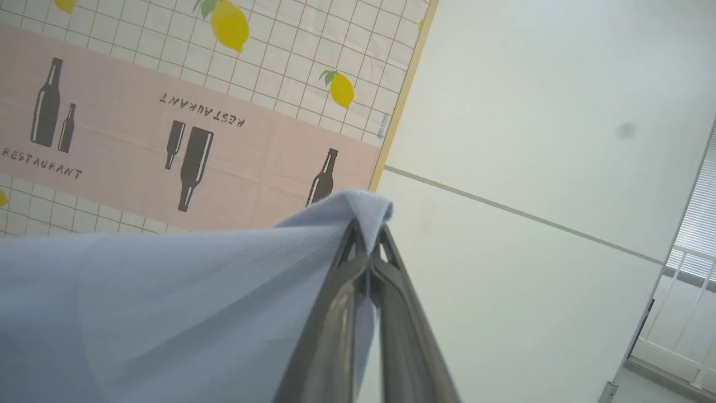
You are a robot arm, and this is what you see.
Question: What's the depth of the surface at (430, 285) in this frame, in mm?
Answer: 871 mm

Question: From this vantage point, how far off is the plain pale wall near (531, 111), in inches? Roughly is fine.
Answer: 33 in

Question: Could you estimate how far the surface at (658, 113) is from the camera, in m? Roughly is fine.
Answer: 0.90 m

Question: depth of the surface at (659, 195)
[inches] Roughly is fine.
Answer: 37 in

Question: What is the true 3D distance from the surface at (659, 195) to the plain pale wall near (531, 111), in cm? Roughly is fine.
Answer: 62 cm

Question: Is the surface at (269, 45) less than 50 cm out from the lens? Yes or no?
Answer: no

